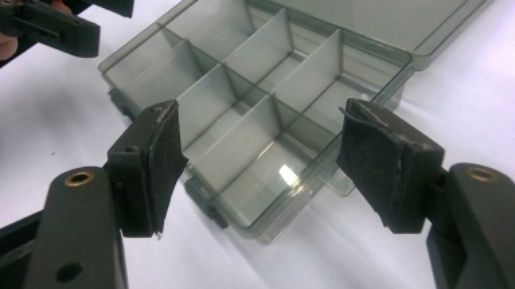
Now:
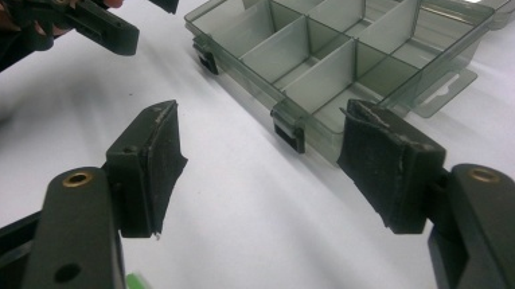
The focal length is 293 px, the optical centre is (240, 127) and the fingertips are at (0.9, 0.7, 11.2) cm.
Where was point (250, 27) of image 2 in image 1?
[169, 75]
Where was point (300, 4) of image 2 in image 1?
[226, 39]
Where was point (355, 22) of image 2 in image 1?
[286, 54]
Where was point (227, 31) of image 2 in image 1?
[144, 82]
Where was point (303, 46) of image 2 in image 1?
[227, 92]
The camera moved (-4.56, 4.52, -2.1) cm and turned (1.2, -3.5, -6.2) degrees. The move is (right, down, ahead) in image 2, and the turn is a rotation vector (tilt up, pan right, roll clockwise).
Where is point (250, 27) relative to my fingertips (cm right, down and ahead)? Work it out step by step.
Match in image 1: (169, 75)
Lens distortion: small
Corrected for the turn = (169, 75) rotated by (-1.2, 3.5, 6.2) degrees = (193, 76)
Disparity in x = 193 - 250 = -57 px
Pixels from centre = 193 - 240 = -47 px
Depth = (focal length · move right - pixels from centre · move ahead) / disparity = (293 · (-4.56) - (-47) · (-2.1)) / (-57) = (-1336.08 - 98.7) / (-57) = -1434.78 / (-57) = 25.2 cm
Right of the camera = (x - centre x) · depth / focal length = (250 - 240) · 25.2 / 293 = 0.9 cm
Down from the camera = (y - centre y) · depth / focal length = (27 - 127) · 25.2 / 293 = -8.6 cm
Offset = (right, down, depth) - fingertips = (0.9, -8.6, 25.2) - (0.9, 0.7, 11.2) = (0.0, -9.3, 14.0) cm
If I closed now, would that point be between the fingertips? no
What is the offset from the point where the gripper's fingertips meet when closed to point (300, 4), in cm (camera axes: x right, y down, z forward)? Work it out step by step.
Match in image 1: (226, 39)
Lens distortion: small
Corrected for the turn = (226, 39) rotated by (-1.2, 3.5, 6.2) degrees = (253, 46)
Disparity in x = 253 - 300 = -47 px
Pixels from centre = 253 - 240 = 13 px
Depth = (focal length · move right - pixels from centre · move ahead) / disparity = (293 · (-4.56) - 13 · (-2.1)) / (-47) = (-1336.08 - (-27.3)) / (-47) = -1308.78 / (-47) = 27.8 cm
Right of the camera = (x - centre x) · depth / focal length = (300 - 240) · 27.8 / 293 = 5.7 cm
Down from the camera = (y - centre y) · depth / focal length = (4 - 127) · 27.8 / 293 = -11.7 cm
Offset = (right, down, depth) - fingertips = (5.7, -11.7, 27.8) - (0.9, 0.7, 11.2) = (4.8, -12.4, 16.6) cm
If I closed now, would that point be between the fingertips? no
